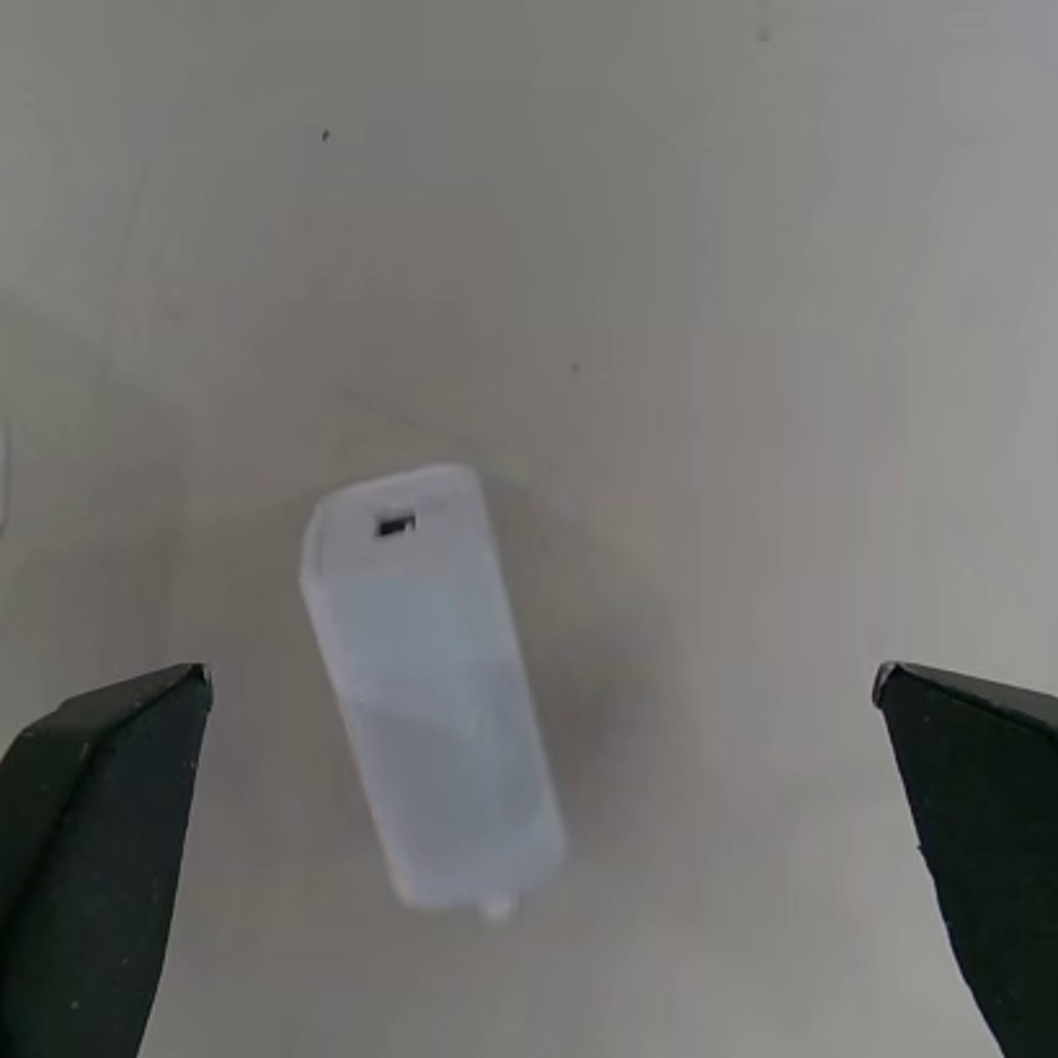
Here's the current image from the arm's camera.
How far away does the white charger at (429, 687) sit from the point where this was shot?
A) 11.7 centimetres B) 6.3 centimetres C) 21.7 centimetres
A
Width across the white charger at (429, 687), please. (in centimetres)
2.2 centimetres
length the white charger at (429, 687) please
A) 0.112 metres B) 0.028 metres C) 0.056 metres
C
